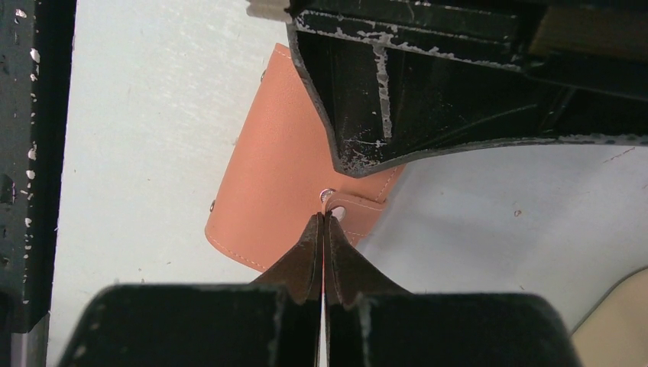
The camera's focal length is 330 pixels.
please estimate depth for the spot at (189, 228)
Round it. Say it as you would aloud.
twenty centimetres
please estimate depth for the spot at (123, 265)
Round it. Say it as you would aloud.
twenty-one centimetres
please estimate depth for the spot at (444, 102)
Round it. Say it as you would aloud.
nine centimetres
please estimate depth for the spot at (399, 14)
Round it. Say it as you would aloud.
six centimetres
